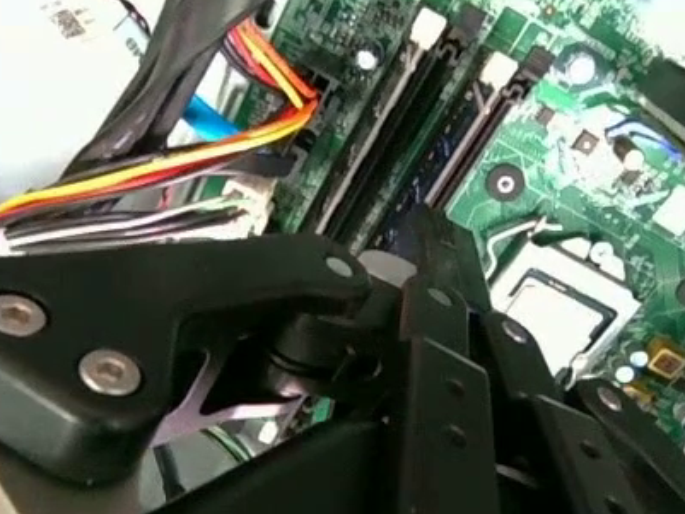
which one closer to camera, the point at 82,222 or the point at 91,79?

the point at 82,222

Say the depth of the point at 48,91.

22.4 centimeters

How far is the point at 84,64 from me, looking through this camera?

21.8 centimeters

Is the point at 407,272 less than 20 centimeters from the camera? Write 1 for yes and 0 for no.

1

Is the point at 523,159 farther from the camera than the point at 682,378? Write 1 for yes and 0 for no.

0

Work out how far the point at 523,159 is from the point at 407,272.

7.9 centimeters

